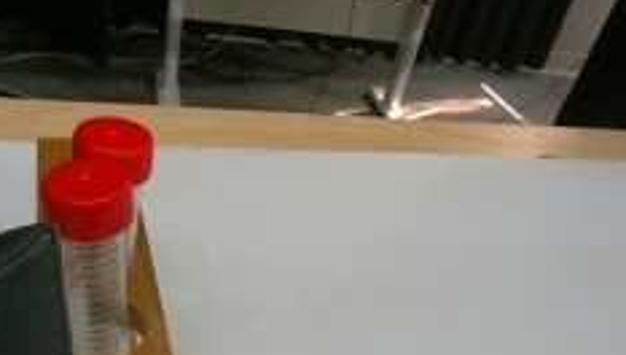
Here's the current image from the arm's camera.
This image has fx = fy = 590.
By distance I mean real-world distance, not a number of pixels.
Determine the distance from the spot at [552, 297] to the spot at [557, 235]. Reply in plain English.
0.07 m or so.

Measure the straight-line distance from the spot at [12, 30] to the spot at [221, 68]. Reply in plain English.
They're about 0.70 m apart.

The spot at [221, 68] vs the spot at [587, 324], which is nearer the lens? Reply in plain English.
The spot at [587, 324] is in front.

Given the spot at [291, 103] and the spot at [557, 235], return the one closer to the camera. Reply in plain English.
Going with the spot at [557, 235].

